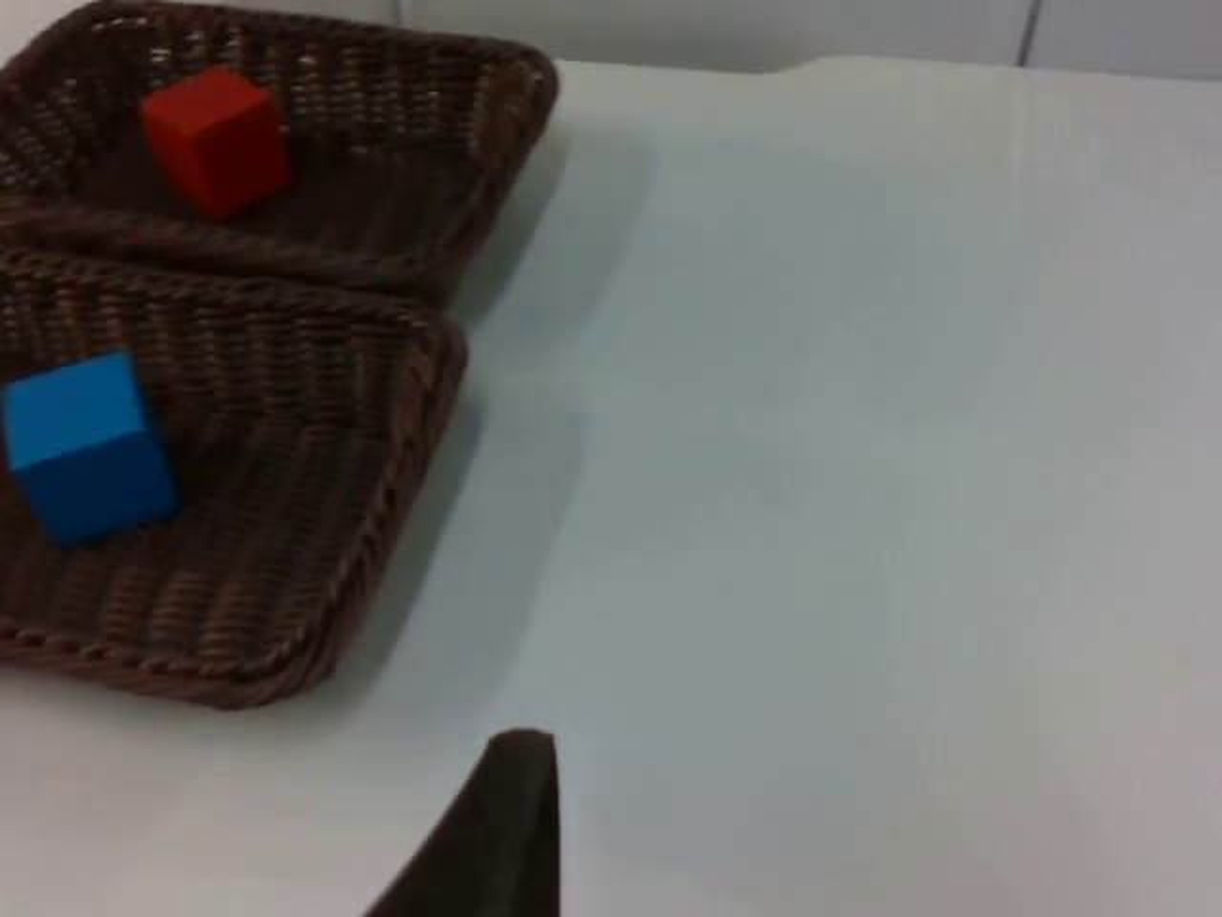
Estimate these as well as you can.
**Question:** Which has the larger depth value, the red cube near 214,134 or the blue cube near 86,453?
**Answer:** The red cube is farther.

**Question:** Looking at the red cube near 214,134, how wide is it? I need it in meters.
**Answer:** Around 0.069 m across.

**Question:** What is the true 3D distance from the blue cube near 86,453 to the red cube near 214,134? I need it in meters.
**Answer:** Somewhere around 0.204 m.

